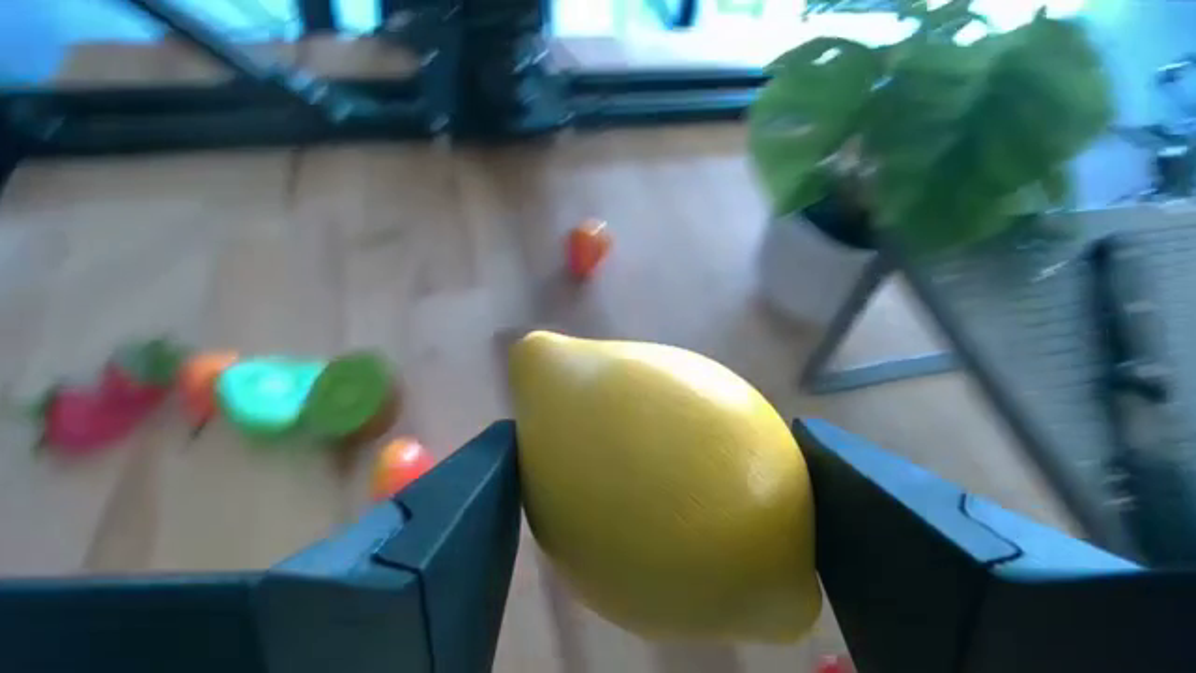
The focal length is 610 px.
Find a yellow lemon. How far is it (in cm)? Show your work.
Pixel: (662, 466)
Opposite edges: (652, 344), (679, 636)
Span in pixels = √((679 - 652)² + (636 - 344)²) = 293 px
Physical span ≈ 4.3 cm
Depth = focal length × physical span / span in pixels = 610 × 4.3 / 293 = 9.0 cm
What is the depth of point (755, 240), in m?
0.49
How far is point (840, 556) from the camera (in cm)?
8.6
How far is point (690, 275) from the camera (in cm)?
45.4
